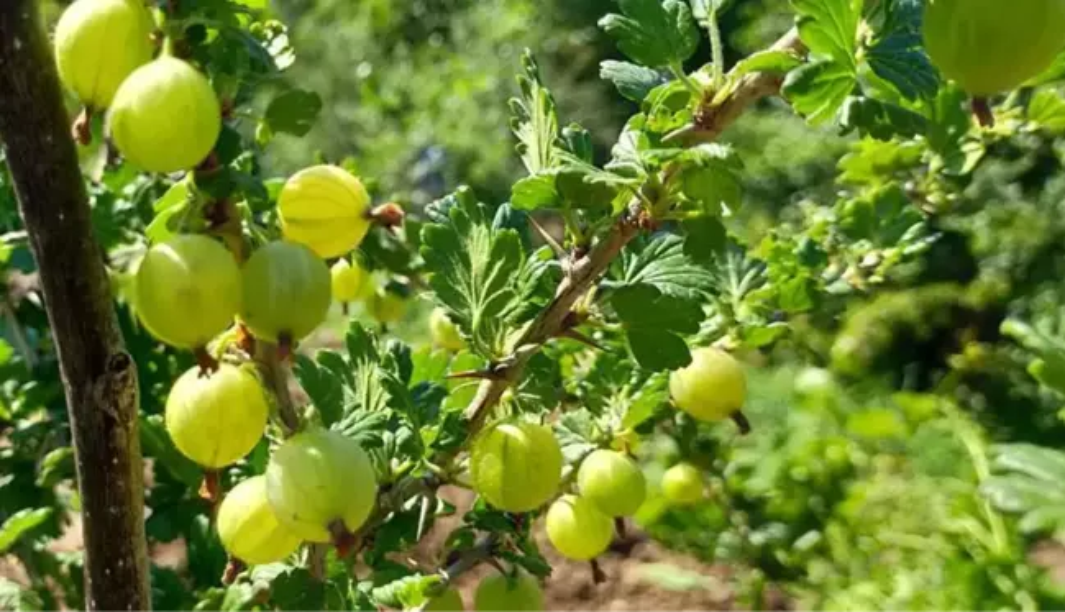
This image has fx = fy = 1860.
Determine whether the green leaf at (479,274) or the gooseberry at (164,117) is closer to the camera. The gooseberry is nearer.
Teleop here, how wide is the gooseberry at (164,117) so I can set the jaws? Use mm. I'd estimate 19mm.
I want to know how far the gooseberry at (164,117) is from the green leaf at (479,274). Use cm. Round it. Somewhere around 9cm.
